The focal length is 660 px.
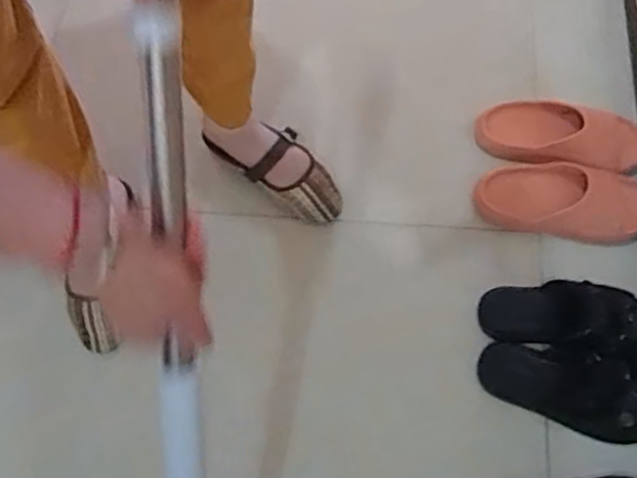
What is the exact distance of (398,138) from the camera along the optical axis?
997mm

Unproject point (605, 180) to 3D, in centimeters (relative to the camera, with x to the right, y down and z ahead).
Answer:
(40.9, -8.2, 89.1)

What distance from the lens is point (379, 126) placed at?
3.319 ft

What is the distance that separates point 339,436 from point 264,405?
0.374 feet

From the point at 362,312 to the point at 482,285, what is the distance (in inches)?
6.79

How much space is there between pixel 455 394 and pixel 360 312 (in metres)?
0.172

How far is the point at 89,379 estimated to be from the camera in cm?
99.3

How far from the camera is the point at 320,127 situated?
3.332 ft

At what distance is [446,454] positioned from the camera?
2.783 ft

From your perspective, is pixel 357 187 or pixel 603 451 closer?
pixel 603 451

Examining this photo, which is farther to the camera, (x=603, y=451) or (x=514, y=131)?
(x=514, y=131)

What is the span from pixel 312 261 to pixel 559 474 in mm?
433

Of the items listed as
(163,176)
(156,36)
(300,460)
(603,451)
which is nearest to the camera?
(156,36)

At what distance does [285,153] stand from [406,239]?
0.705 ft

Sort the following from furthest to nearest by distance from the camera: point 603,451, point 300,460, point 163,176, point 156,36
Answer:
point 300,460 > point 603,451 > point 163,176 > point 156,36

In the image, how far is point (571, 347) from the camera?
810mm

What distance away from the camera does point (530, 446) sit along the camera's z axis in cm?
82.9

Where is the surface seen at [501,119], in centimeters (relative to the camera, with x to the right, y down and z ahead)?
(28.5, -18.7, 98.9)

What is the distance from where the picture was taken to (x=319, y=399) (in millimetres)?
914

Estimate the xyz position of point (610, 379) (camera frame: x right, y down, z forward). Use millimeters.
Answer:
(359, 174, 777)

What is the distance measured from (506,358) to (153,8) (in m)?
0.662

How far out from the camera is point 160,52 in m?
0.365

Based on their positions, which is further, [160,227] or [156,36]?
[160,227]
